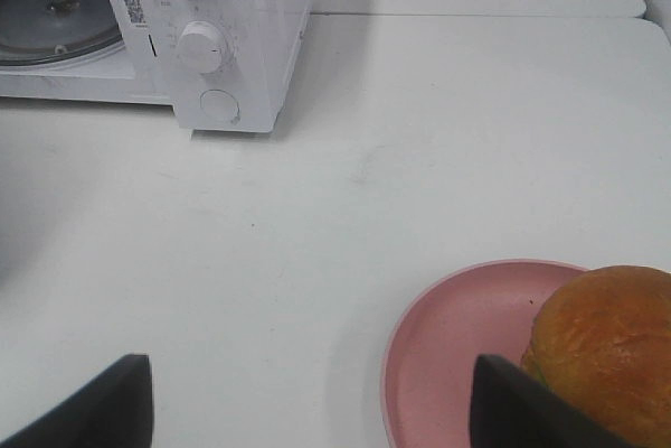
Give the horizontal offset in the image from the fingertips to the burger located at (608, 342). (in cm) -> Just about 14.9 centimeters right.
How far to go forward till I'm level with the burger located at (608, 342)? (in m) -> Approx. 0.139 meters.
